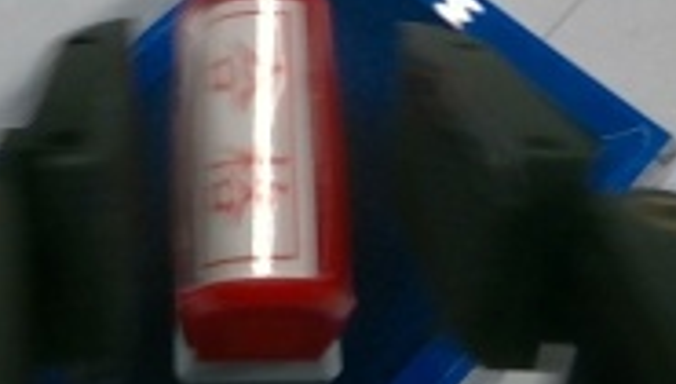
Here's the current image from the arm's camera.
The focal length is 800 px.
Query: Point (246, 378) is how far from the camera (centimetres)? Answer in a sentence.
Result: Point (246, 378) lies at roughly 11.7 centimeters from the camera.
Query: Which of point (553, 67) and point (290, 316) is the camera farther from? Answer in a sentence.
Result: Of point (553, 67) and point (290, 316), the one farther from the camera is point (553, 67).
Query: What is the depth value of point (637, 45) (centimetres)? Answer in a sentence.
Result: From where the picture was taken, point (637, 45) is about 17.6 centimeters away.
